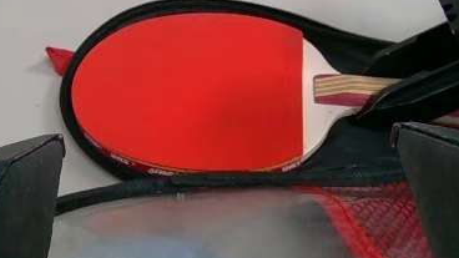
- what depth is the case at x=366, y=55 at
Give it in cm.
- 32.5 cm
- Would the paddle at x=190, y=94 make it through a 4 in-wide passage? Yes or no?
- no
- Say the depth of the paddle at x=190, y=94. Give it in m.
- 0.298 m
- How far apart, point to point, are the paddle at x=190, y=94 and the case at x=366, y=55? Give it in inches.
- 4.9 in
